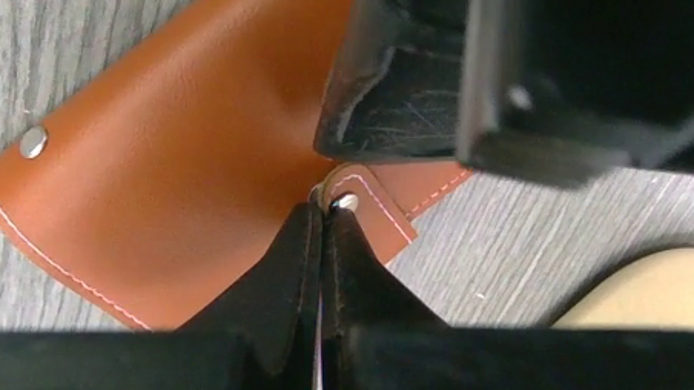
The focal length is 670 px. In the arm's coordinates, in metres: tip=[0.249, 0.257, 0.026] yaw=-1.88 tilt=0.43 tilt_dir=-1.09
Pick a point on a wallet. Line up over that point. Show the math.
Wallet: at (140, 192)
Spot straight below the gripper: (296, 167)
Error right in the picture ≈ -0.037 m
Error up in the picture ≈ 0.012 m (as if seen from straight overhead; perspective puts the point's pixel below the landing spot)
Picture right, in the arm's axes = (cos(yaw), sin(yaw)) = (cos(-1.88), sin(-1.88)) = (-0.304, -0.953)
Picture up, in the arm's axes = (-sin(yaw), cos(yaw)) = (0.953, -0.304)
Move = error right × picture right + error up × picture up = -0.037 × (-0.304, -0.953) + 0.012 × (0.953, -0.304) = (0.023, 0.032) m
New position = tip + move = (0.249, 0.257) + (0.023, 0.032) = (0.272, 0.289) m
Length of the move = √(0.023² + 0.032²) = 0.039 m
Lined up to begin with (within 0.02 m)? 0.039 ≥ 0.02, so no
